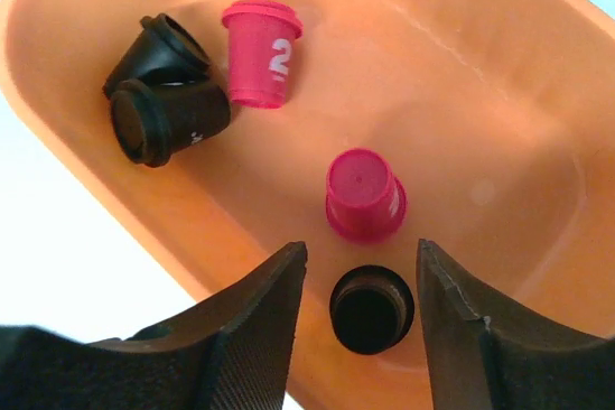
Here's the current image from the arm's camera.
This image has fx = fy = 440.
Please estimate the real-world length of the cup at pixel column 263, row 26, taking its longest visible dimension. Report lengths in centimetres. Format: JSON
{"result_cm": 4.5}

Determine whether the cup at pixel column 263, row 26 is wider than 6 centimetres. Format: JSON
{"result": false}

